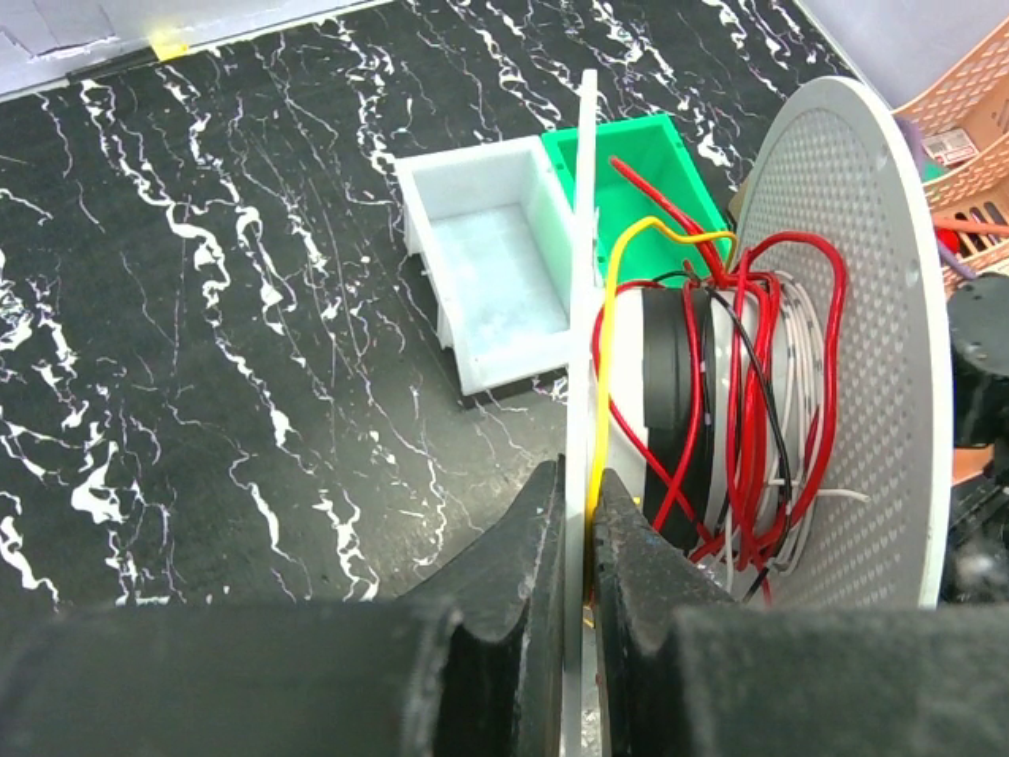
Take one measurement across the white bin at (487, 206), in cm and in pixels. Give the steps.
Real size ≈ 18.6 cm
Edges: (474, 148), (514, 380)
Apparent size = √((514 − 474)² + (380 − 148)²) = 235 px
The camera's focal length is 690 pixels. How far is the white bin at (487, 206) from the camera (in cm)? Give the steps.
Depth = focal length × real size / apparent size = 690 × 18.6 / 235 = 54.6 cm
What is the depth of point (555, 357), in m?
0.539
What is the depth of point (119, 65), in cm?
58.6
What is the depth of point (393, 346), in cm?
54.9
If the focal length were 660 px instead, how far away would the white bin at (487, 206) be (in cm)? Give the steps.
Depth = focal length × real size / apparent size = 660 × 18.6 / 235 = 52.2 cm
